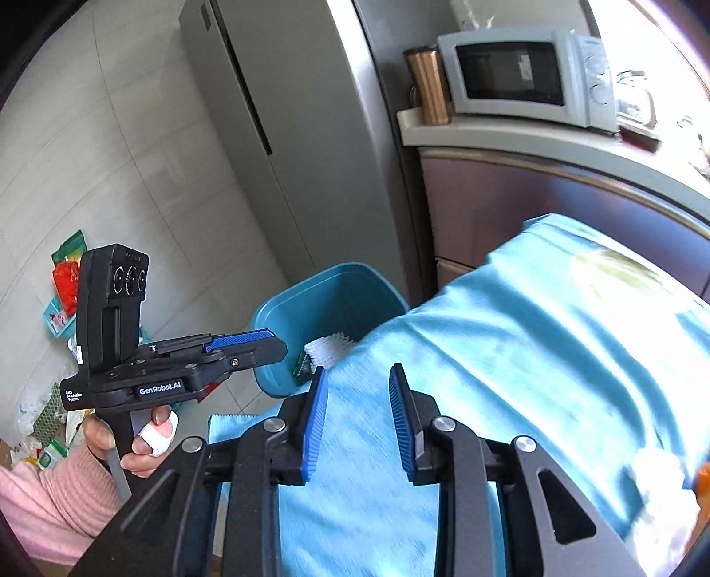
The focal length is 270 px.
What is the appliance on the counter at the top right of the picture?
It is a microwave with a dark door window.
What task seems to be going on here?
Someone seems to be using hand-held grippers to tidy up or throw things away in a kitchen.
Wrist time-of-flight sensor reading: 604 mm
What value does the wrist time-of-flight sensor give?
The wrist time-of-flight sensor reads 604 mm.
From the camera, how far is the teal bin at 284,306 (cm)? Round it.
42
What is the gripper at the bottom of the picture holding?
It isn't holding anything; its jaws are open and empty.
